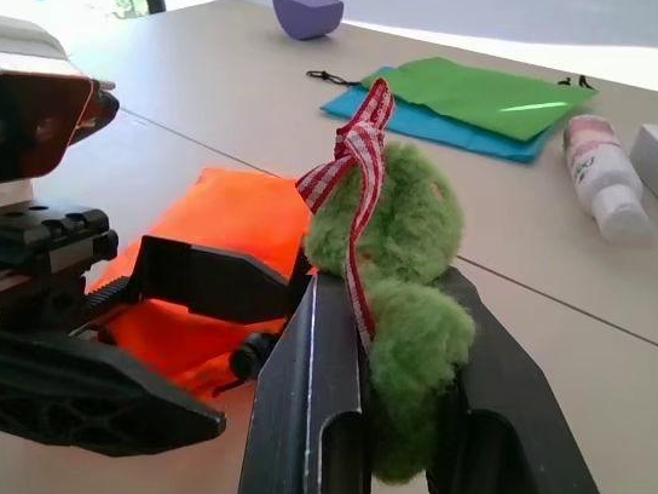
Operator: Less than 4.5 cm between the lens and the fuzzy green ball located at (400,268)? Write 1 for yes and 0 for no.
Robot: 0
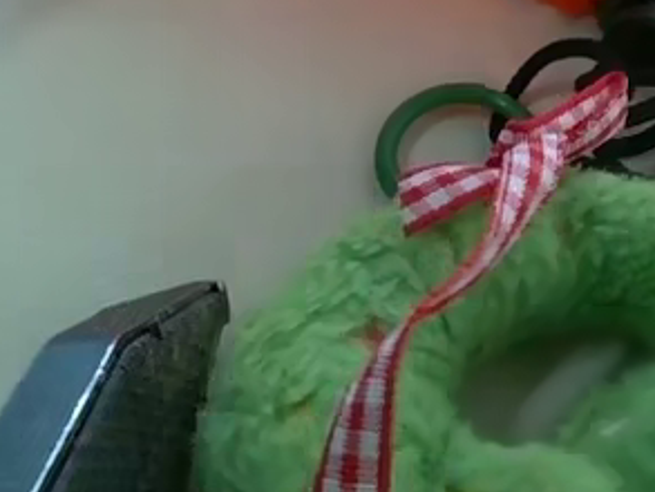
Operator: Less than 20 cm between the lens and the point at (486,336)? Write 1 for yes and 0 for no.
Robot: 1
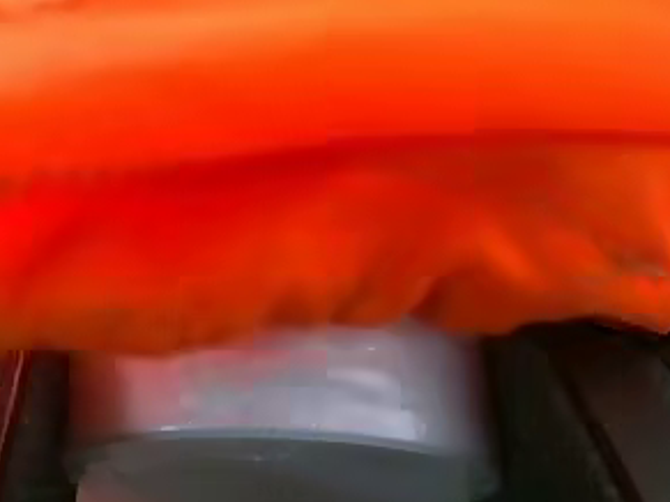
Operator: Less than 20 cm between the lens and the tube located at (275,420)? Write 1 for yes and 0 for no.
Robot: 1
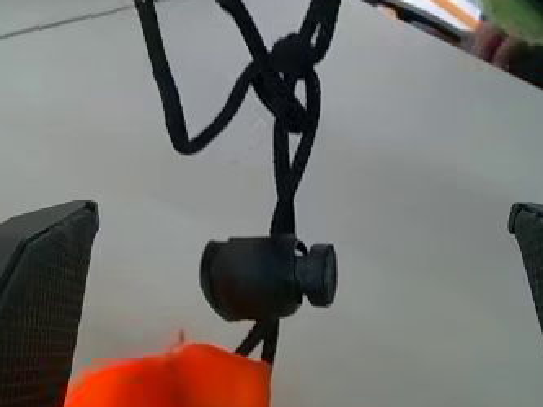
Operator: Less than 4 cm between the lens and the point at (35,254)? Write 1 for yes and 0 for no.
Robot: 0
